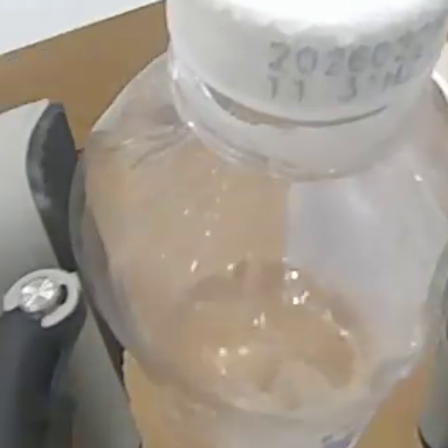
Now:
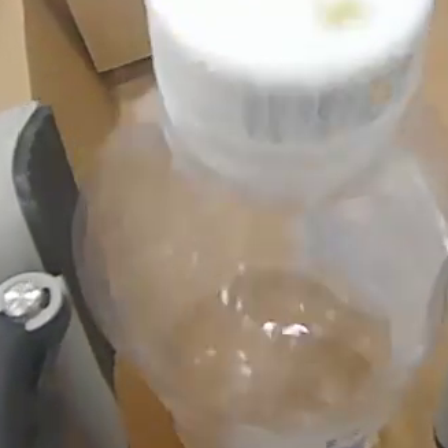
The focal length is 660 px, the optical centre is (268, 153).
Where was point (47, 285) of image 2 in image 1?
moved
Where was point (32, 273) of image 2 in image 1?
moved
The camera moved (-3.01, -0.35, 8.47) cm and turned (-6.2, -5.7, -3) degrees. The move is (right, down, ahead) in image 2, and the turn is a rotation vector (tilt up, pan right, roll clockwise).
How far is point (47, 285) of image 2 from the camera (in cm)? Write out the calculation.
Same point in image 1: it moved, so can't triangulate
Estimated depth ~ 9.6 cm
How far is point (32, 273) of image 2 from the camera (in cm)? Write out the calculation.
Same point in image 1: it moved, so can't triangulate
Estimated depth ~ 9.9 cm
